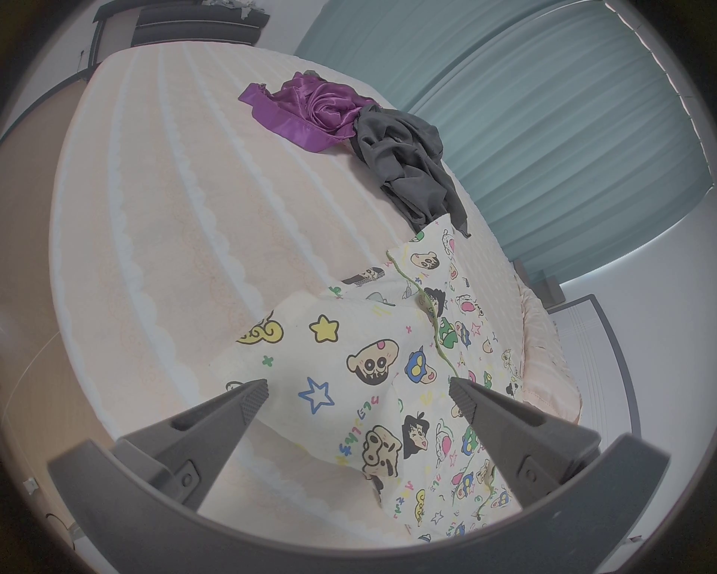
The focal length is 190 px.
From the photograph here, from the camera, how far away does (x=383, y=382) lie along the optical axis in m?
0.16

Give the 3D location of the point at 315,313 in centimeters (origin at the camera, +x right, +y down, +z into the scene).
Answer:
(-3.3, 2.1, 14.9)

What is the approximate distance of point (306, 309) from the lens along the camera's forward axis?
0.15 metres

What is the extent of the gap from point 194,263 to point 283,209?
0.11 metres

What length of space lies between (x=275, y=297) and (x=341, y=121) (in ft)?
1.10

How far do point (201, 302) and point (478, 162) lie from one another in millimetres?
1617

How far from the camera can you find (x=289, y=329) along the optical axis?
0.14 metres

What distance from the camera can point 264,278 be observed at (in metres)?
0.16

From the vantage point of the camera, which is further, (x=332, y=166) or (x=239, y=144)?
(x=332, y=166)

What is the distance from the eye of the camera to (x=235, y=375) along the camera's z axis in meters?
0.11

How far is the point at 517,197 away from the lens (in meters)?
1.03

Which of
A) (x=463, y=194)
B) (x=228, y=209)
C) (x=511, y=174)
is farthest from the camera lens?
(x=511, y=174)

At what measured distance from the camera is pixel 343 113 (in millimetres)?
279

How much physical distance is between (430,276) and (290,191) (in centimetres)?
21.8

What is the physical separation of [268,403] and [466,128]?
1.68m

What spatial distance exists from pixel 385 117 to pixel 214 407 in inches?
16.54

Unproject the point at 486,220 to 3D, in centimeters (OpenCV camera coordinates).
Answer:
(97.0, -49.8, 123.8)

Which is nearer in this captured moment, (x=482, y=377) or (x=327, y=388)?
(x=327, y=388)

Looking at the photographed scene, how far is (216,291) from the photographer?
12.9 centimetres

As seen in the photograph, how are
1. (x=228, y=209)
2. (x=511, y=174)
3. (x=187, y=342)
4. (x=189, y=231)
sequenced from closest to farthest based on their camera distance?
1. (x=187, y=342)
2. (x=189, y=231)
3. (x=228, y=209)
4. (x=511, y=174)

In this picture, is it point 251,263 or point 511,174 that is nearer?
point 251,263

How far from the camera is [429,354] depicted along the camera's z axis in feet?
0.77

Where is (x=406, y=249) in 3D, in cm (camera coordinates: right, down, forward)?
(7.6, -5.7, 28.9)
